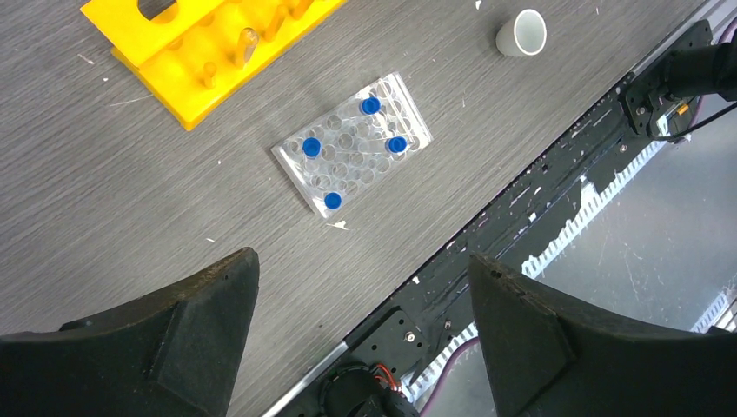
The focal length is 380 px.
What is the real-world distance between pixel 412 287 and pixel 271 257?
0.16 meters

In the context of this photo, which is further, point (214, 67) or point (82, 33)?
point (82, 33)

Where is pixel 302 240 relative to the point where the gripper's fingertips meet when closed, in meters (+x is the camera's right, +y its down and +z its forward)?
(-0.062, 0.011, 0.216)

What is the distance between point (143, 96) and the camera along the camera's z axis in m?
0.30

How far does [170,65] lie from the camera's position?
28.9 cm

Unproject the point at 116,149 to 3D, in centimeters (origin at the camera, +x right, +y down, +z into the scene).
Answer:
(-20.0, -4.9, 29.6)

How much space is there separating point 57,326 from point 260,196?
0.622 ft

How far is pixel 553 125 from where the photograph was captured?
0.47 metres

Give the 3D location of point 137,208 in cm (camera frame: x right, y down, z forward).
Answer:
(-19.0, -0.2, 30.8)

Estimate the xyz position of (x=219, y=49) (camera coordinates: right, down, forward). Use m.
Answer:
(-0.120, -0.130, 0.300)

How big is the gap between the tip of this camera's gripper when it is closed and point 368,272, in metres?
0.25

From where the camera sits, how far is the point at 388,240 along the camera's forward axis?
0.40 m

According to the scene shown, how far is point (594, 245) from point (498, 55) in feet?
0.99

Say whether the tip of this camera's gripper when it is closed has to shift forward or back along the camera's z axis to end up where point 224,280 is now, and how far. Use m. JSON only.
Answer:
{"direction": "back", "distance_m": 0.036}

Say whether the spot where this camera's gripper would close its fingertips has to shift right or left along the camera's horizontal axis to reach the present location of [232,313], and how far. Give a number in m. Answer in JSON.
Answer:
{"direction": "left", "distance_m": 0.041}

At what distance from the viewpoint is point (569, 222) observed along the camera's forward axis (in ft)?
1.64

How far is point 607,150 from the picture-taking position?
510mm

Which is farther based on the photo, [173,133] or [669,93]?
[669,93]

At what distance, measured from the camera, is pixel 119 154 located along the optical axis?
0.30 metres

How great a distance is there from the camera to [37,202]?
282mm

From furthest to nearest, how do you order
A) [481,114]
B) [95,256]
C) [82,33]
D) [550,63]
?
[550,63] → [481,114] → [95,256] → [82,33]

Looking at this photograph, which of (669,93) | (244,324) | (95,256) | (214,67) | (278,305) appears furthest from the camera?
(669,93)

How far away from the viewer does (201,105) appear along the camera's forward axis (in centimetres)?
30.2

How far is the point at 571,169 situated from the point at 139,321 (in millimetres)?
526

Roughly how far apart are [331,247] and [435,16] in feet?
0.85

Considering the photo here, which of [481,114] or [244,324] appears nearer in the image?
[244,324]

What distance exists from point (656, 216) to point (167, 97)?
672 millimetres
